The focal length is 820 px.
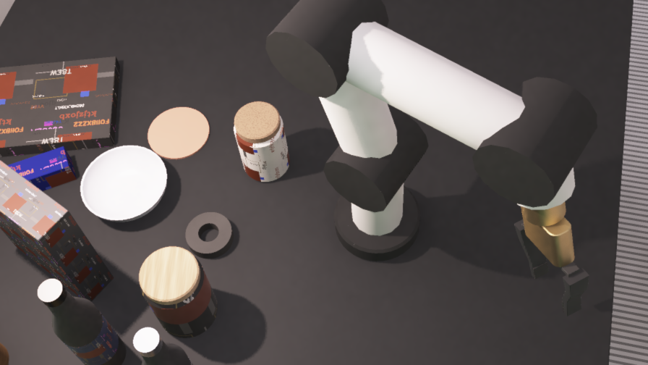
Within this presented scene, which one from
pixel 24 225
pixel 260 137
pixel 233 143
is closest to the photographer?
pixel 24 225

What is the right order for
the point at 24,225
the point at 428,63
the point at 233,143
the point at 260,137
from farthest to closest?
the point at 233,143 → the point at 260,137 → the point at 24,225 → the point at 428,63

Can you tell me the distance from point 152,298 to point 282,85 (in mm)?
488

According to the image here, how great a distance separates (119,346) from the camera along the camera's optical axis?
115.7cm

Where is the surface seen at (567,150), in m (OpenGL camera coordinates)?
(0.261, 0.035, -0.880)

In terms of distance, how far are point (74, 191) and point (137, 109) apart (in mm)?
180

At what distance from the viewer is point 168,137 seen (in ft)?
4.501

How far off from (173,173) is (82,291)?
0.819 feet

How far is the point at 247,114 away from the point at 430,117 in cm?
39.9

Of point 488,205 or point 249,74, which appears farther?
point 249,74

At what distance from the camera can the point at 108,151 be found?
4.334 ft

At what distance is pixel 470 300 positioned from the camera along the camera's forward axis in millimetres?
1194

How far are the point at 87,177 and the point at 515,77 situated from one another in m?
0.728

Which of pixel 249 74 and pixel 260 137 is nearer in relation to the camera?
pixel 260 137

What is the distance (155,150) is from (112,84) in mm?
150

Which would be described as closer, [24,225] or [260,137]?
[24,225]

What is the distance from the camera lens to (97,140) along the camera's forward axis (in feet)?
4.454

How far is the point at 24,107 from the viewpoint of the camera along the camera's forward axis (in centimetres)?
139.4

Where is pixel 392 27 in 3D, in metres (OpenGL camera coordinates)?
(0.122, 0.278, -1.471)

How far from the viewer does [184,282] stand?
1.089m

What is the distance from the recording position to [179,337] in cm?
118.4

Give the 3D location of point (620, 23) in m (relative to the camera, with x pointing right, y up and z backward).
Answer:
(0.520, 0.279, -1.442)

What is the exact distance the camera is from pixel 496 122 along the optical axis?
0.890m
